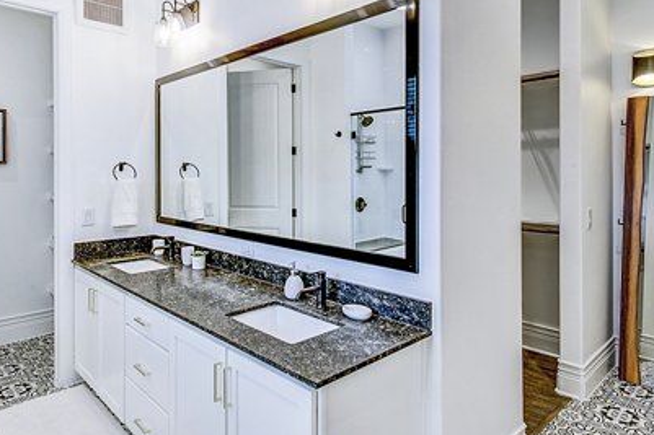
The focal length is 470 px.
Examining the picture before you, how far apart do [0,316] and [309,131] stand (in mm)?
3134

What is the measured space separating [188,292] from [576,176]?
7.54 ft

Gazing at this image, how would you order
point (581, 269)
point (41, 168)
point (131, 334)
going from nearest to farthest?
point (131, 334)
point (581, 269)
point (41, 168)

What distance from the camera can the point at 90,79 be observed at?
10.1 ft

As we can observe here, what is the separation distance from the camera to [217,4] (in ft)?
9.07

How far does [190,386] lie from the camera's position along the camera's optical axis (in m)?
1.93

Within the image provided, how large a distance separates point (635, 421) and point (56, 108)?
153 inches

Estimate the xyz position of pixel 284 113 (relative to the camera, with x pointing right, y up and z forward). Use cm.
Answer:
(-22, 54, 238)

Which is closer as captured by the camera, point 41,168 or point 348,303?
point 348,303

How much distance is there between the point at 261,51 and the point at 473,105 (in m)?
1.18

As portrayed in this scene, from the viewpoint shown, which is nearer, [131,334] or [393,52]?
[393,52]

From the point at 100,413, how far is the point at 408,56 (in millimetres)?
2584

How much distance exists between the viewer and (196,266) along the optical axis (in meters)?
2.83

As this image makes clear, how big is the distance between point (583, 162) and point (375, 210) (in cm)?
163

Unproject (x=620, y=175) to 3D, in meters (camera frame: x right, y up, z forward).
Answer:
(2.02, 0.30, 3.18)

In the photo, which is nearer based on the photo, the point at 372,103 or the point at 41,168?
the point at 372,103

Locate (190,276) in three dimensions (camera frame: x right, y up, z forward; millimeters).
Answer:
(-765, -320, 2693)

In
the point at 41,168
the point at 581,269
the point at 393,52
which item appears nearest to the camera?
the point at 393,52

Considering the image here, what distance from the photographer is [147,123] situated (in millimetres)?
3396

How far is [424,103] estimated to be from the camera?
1710 millimetres

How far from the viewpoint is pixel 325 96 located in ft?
7.07

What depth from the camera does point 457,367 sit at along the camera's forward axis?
1.84 meters

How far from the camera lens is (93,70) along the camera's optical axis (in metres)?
3.10
